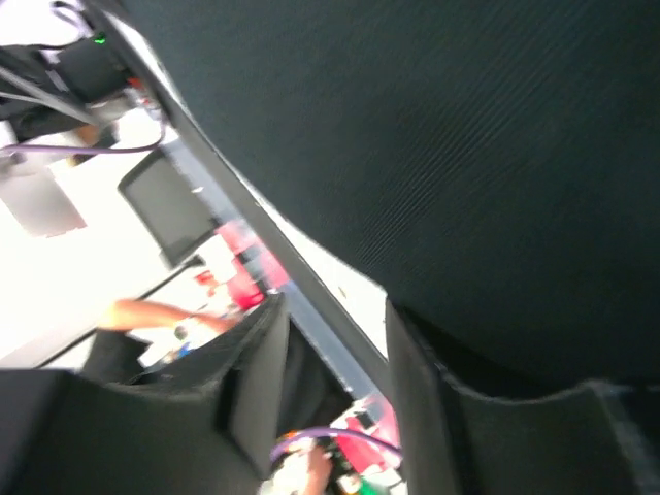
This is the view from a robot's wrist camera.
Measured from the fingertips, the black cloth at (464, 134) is 8.4 centimetres away.
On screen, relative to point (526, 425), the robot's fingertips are higher.
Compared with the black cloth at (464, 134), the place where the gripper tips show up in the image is lower.
